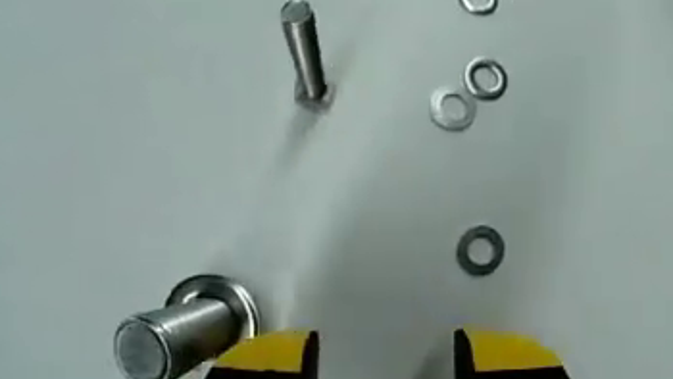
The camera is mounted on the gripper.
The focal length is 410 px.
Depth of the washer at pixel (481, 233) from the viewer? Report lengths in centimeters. The washer at pixel (481, 233) sits about 15 centimeters away.
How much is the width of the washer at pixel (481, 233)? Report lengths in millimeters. 20 millimeters wide.
